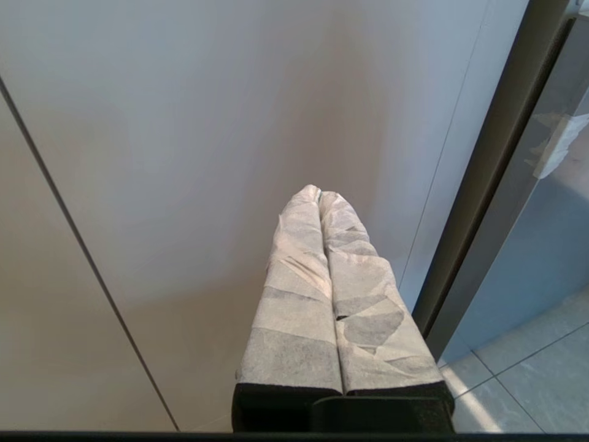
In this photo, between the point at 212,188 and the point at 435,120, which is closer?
the point at 212,188

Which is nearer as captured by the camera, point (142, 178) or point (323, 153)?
point (142, 178)

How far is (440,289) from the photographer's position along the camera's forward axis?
2.728 feet

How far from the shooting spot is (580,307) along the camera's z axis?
3.677ft

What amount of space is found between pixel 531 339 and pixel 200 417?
33.25 inches

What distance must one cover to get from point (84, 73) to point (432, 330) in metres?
0.85

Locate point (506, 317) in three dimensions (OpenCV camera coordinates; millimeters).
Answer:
(489, 224, 935)

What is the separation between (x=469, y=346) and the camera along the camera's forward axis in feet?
3.14

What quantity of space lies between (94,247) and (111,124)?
13.1cm

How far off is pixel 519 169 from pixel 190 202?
0.47m

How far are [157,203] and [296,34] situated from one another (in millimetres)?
201

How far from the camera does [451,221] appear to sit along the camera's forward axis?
2.420 feet

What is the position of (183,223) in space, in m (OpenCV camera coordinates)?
(-0.117, 0.002, 0.418)

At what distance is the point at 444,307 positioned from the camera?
838mm

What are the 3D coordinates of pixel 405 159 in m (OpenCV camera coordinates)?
(0.145, -0.081, 0.532)

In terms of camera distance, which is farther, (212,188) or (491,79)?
(491,79)

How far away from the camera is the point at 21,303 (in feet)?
1.26

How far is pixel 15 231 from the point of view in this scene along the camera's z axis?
0.33 m

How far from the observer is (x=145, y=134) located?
0.34m

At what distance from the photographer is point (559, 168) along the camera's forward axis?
561mm

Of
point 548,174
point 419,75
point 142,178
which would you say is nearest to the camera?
point 142,178

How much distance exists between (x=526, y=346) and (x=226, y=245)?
91.9cm

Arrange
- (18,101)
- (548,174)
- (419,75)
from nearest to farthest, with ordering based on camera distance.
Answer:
1. (18,101)
2. (419,75)
3. (548,174)
